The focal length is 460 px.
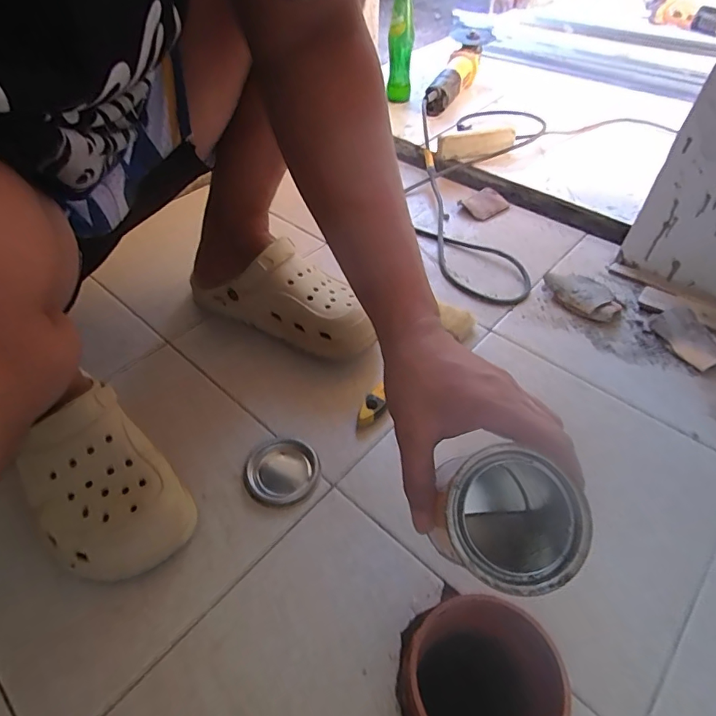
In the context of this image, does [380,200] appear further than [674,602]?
No

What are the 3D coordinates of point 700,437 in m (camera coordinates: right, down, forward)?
(0.360, 0.085, 0.503)

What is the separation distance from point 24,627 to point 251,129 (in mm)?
533

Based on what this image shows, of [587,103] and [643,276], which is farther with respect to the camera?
[587,103]

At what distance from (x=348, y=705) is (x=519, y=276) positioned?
565 mm

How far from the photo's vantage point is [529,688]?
1.071 feet

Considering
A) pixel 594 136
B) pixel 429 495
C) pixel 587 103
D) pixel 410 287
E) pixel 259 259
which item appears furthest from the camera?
pixel 587 103

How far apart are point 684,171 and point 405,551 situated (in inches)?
22.01

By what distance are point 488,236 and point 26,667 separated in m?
0.753

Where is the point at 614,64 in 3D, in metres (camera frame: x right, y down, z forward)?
(0.595, -0.682, 1.110)

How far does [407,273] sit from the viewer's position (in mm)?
344

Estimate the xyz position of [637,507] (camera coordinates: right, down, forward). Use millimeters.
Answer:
(264, 143, 450)

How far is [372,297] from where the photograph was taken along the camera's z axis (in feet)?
1.144

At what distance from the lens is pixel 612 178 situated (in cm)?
93.0

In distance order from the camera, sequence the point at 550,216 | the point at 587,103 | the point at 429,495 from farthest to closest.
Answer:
the point at 587,103
the point at 550,216
the point at 429,495

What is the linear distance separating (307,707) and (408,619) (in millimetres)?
100

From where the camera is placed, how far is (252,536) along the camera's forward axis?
1.401ft

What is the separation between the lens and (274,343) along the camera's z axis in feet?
1.983

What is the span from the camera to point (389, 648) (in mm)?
371

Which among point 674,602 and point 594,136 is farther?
point 594,136

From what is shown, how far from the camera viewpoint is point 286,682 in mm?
353

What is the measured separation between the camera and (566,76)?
3.761 feet

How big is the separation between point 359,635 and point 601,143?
3.249 feet
